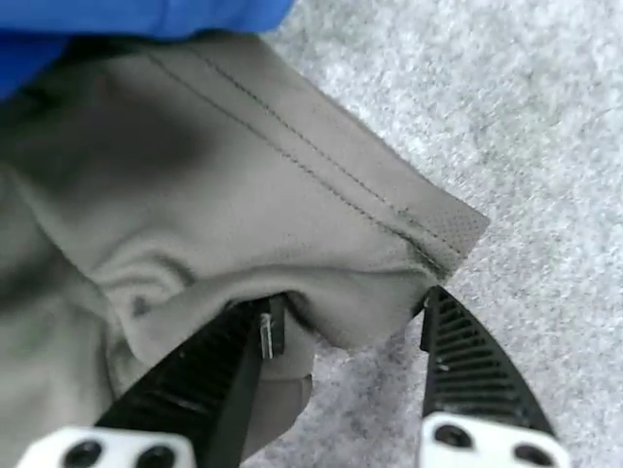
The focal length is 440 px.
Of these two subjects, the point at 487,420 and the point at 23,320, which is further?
the point at 23,320

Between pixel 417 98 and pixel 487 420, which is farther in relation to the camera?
pixel 417 98

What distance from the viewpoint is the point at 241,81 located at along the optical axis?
0.374 feet

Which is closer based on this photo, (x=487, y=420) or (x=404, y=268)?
(x=487, y=420)

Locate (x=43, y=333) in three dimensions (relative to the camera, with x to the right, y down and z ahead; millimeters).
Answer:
(-69, 28, 119)

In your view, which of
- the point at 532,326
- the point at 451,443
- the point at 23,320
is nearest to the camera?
the point at 451,443

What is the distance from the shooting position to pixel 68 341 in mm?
121

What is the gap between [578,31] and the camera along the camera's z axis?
5.07 inches

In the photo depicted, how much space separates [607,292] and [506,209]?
53 millimetres

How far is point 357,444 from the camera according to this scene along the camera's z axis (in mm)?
152

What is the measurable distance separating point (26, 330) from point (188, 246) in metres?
0.048

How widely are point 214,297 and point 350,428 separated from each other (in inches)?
2.75

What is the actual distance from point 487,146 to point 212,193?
8.2cm

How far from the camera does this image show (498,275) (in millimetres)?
145

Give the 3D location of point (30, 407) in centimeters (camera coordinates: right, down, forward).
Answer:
(-7.3, 4.8, 12.0)

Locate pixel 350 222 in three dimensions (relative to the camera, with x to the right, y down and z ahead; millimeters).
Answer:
(14, -2, 125)

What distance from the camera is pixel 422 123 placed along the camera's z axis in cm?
12.8

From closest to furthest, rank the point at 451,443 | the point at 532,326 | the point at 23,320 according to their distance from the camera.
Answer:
the point at 451,443
the point at 23,320
the point at 532,326

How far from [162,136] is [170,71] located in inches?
0.64

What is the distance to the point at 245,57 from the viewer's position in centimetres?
11.3

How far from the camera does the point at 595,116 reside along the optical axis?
0.136 metres

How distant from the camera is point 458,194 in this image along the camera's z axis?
135 millimetres
